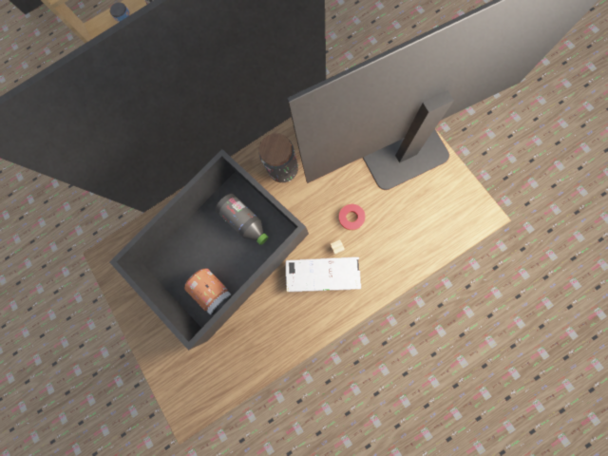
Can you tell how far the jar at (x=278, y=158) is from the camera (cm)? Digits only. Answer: 78
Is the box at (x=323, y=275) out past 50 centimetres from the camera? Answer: Yep
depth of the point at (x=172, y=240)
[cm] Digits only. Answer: 91
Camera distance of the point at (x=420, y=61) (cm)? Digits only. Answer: 48
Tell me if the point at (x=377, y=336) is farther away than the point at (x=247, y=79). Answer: Yep
